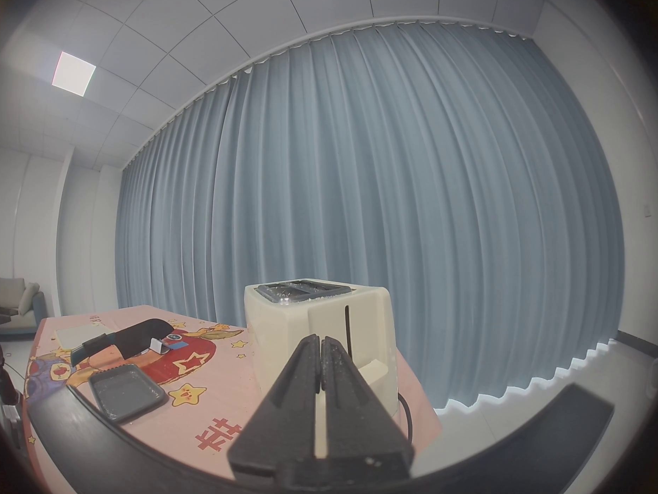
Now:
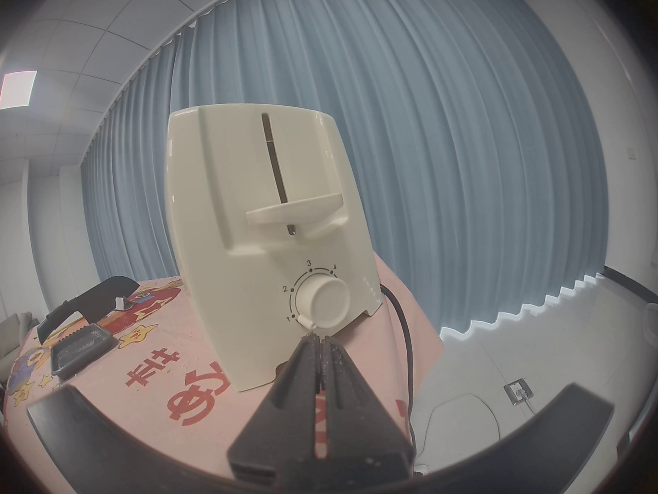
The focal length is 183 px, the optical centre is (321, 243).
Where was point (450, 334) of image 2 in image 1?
[456, 406]
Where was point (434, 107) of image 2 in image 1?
[463, 188]
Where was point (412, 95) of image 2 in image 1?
[444, 175]
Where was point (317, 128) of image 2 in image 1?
[379, 307]
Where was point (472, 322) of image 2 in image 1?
[479, 396]
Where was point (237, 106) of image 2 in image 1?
[332, 305]
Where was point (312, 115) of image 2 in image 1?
[377, 295]
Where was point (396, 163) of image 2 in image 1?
[423, 241]
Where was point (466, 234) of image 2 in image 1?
[482, 313]
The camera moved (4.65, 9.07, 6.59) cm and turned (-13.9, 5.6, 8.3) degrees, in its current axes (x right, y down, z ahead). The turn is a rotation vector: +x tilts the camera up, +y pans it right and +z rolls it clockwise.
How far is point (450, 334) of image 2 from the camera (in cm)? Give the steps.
In image 1: (456, 406)
Lens distortion: too large to triangulate
Estimated depth ≈ 88.4 cm
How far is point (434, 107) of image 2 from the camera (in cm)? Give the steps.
In image 1: (463, 188)
Lens distortion: too large to triangulate
Estimated depth ≈ 65.8 cm
